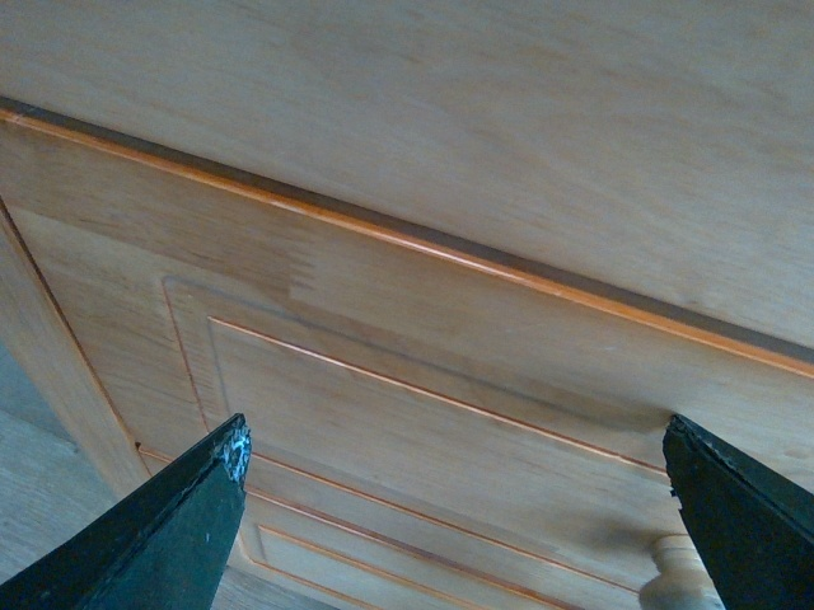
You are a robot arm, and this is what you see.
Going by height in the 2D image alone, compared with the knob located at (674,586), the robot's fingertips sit higher.
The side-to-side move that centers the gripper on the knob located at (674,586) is 54 mm to the right.
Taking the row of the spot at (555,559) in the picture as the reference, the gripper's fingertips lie above it.
